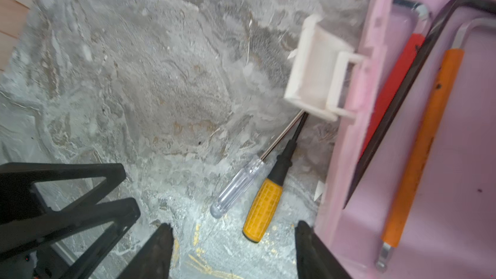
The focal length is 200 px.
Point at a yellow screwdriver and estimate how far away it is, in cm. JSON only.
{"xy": [265, 204], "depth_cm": 18.3}
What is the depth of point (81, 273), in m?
0.11
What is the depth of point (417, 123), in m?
0.17
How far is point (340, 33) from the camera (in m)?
0.20
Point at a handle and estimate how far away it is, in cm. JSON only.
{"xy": [440, 92], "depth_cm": 16.1}
